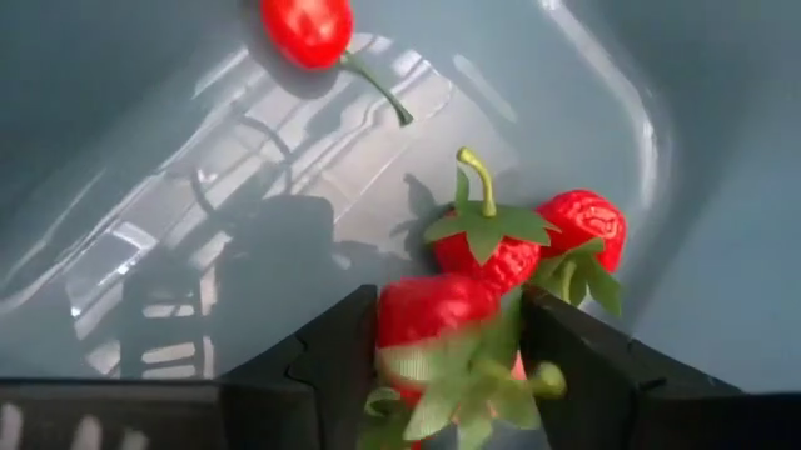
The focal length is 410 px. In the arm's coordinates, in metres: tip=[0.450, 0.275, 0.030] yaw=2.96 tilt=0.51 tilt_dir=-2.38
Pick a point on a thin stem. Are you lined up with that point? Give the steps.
Thin stem: pixel (379, 86)
Going straight down, the gripper lands at: (441, 299)
Offset right in the picture ~ -0.012 m
Offset up in the picture ~ 0.065 m
Picture right, in the arm's axes = (cos(yaw), sin(yaw)) = (cos(2.96), sin(2.96)) = (-0.984, 0.181)
Picture up, in the arm's axes = (-sin(yaw), cos(yaw)) = (-0.181, -0.984)
Move = offset right * picture right + offset up * picture up = -0.012 * (-0.984, 0.181) + 0.065 * (-0.181, -0.984) = (0.000, -0.066) m
Goal = tip + move = (0.450, 0.275) + (0.000, -0.066) = (0.450, 0.209) m
Length of the move = sqrt(0.000**2 + (-0.066)**2) = 0.066 m
Lined up (within 0.02 m)? 0.066 >= 0.02, so no
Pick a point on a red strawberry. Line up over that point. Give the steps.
Red strawberry: pixel (436, 328)
Going straight down, the gripper lands at: (441, 299)
Offset right in the picture ~ -0.009 m
Offset up in the picture ~ -0.004 m
Picture right, in the arm's axes = (cos(yaw), sin(yaw)) = (cos(2.96), sin(2.96)) = (-0.984, 0.181)
Picture up, in the arm's axes = (-sin(yaw), cos(yaw)) = (-0.181, -0.984)
Move = offset right * picture right + offset up * picture up = -0.009 * (-0.984, 0.181) + (-0.004) * (-0.181, -0.984) = (0.010, 0.002) m
Goal = tip + move = (0.450, 0.275) + (0.010, 0.002) = (0.460, 0.277) m
Length of the move = sqrt(0.010**2 + 0.002**2) = 0.010 m
Already lined up (within 0.02 m)? 0.010 < 0.02, so yes
